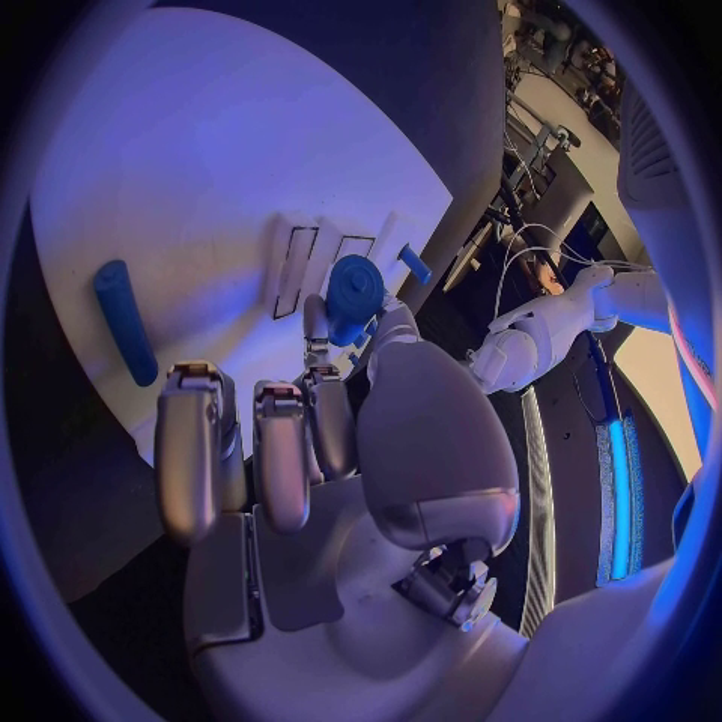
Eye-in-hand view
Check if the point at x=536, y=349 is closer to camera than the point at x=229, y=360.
Nope.
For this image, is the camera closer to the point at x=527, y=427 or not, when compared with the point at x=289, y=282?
Nope.
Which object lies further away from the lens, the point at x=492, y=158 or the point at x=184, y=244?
The point at x=492, y=158.
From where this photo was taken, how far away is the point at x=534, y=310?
Roughly 272 mm.
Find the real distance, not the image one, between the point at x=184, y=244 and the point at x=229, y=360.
Roughly 85 mm.
